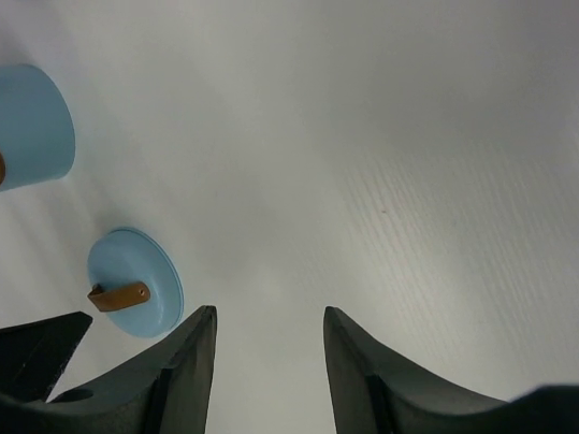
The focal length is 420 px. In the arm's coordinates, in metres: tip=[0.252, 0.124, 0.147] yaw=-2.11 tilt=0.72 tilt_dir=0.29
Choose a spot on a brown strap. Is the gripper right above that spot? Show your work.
Brown strap: pixel (134, 294)
Going straight down, the gripper lands at: (392, 218)
Gap right in the image ≈ -0.208 m
Gap up in the image ≈ -0.094 m
Image right, in the arm's axes = (cos(yaw), sin(yaw)) = (cos(-2.11), sin(-2.11)) = (-0.513, -0.858)
Image up, in the arm's axes = (-sin(yaw), cos(yaw)) = (0.858, -0.513)
Move = gap right × image right + gap up × image up = -0.208 × (-0.513, -0.858) + (-0.094) × (0.858, -0.513) = (0.026, 0.227) m
Target = tip + move = (0.252, 0.124) + (0.026, 0.227) = (0.278, 0.351) m
Distance to move = √(0.026² + 0.227²) = 0.228 m
Lined up (within 0.02 m)? 0.228 ≥ 0.02, so no
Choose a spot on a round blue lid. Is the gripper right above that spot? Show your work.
Round blue lid: pixel (125, 257)
Going straight down, the gripper lands at: (392, 218)
Gap right in the image ≈ -0.224 m
Gap up in the image ≈ -0.064 m
Image right, in the arm's axes = (cos(yaw), sin(yaw)) = (cos(-2.11), sin(-2.11)) = (-0.513, -0.858)
Image up, in the arm's axes = (-sin(yaw), cos(yaw)) = (0.858, -0.513)
Move = gap right × image right + gap up × image up = -0.224 × (-0.513, -0.858) + (-0.064) × (0.858, -0.513) = (0.060, 0.225) m
Target = tip + move = (0.252, 0.124) + (0.060, 0.225) = (0.312, 0.349) m
Distance to move = √(0.060² + 0.225²) = 0.233 m
Lined up (within 0.02 m)? 0.233 ≥ 0.02, so no
